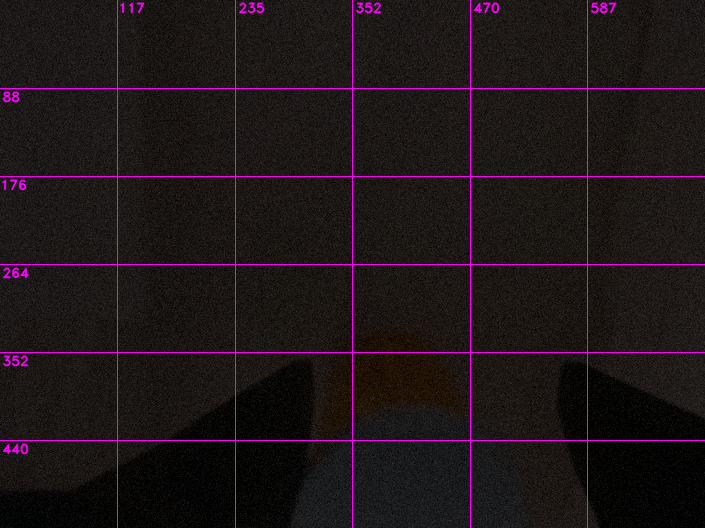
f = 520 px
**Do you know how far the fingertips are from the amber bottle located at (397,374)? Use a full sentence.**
The separation between the fingertips and the amber bottle located at (397,374) measures 26 millimetres.

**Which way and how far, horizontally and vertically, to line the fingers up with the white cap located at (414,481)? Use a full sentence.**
For a straight-on approach to the white cap located at (414,481), shift the end effector 7 millimetres to the left and 5 millimetres down.

